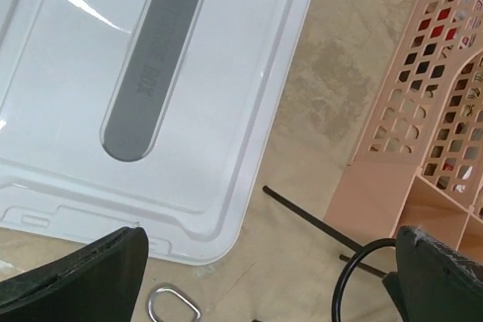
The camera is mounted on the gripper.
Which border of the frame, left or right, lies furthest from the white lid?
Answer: Right
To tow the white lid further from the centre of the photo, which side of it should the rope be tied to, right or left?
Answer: Left
